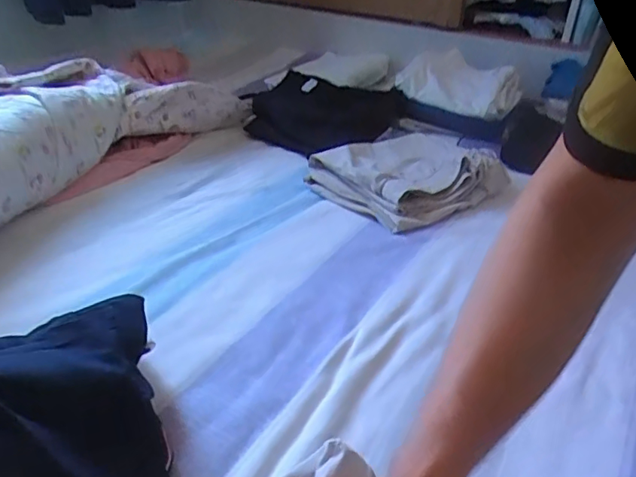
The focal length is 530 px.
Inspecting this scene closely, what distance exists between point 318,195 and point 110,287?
364 millimetres

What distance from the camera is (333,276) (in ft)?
2.336

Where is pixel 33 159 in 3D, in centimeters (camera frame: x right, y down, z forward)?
(-41.9, -11.6, 77.6)

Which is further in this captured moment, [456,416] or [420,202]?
[420,202]

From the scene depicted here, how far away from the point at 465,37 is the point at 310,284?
823 mm

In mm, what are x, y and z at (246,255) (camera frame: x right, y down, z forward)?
(-100, 24, 740)

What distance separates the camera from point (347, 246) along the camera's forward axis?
0.767 m

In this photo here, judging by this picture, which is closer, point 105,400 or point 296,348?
point 105,400

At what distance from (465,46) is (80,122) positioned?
0.833 metres

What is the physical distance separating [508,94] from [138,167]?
73.7 cm

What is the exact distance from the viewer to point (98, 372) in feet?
1.391

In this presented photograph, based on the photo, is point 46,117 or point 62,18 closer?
point 46,117

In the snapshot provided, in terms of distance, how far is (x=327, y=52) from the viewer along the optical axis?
137.8cm

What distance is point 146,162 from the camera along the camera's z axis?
934 mm

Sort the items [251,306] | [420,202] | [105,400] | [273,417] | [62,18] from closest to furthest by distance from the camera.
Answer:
[105,400], [273,417], [251,306], [420,202], [62,18]

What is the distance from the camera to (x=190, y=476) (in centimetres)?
46.6

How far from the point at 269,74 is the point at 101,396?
1070mm

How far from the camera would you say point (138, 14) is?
116.8 cm

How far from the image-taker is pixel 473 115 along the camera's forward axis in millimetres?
1045

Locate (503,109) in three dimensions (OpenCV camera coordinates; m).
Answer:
(0.372, -0.259, 1.058)

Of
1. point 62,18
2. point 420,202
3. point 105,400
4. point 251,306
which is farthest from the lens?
point 62,18

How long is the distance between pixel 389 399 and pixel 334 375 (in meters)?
0.062

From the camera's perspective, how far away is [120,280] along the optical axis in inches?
26.97
